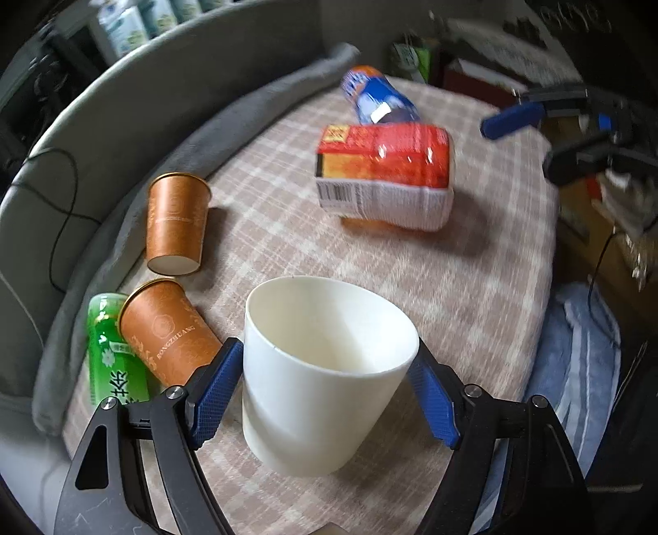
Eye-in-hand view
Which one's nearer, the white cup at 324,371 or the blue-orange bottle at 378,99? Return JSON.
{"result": "white cup"}
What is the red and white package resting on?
The red and white package is resting on the table with the checked cloth.
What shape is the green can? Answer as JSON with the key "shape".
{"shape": "cylinder"}
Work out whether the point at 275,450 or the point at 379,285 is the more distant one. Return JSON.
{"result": "point at 379,285"}
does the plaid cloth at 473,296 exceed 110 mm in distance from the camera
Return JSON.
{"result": true}
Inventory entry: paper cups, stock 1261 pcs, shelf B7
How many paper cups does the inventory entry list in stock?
1261 pcs
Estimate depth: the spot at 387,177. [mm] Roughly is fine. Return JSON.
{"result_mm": 155}
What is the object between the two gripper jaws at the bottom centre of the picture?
It is an empty white cup.
